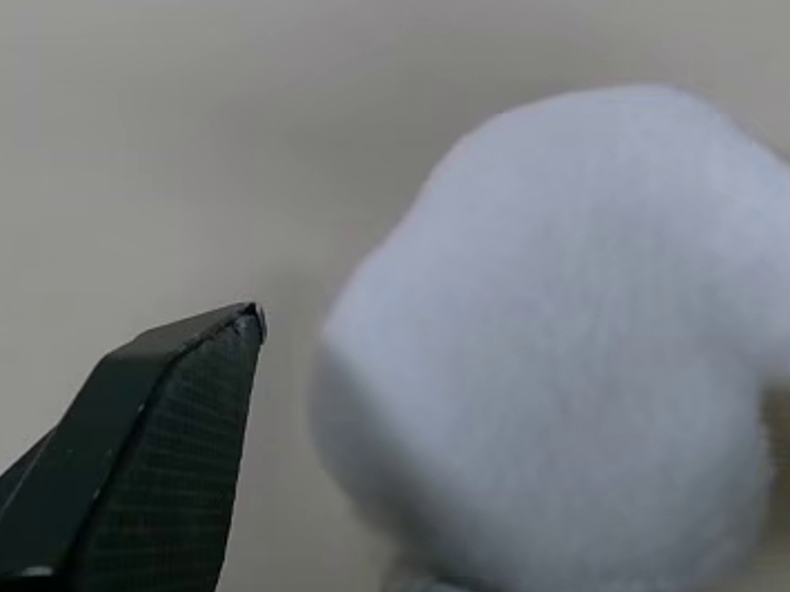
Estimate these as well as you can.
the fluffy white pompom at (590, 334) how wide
0.046 m
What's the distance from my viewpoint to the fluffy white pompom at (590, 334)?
0.095 m
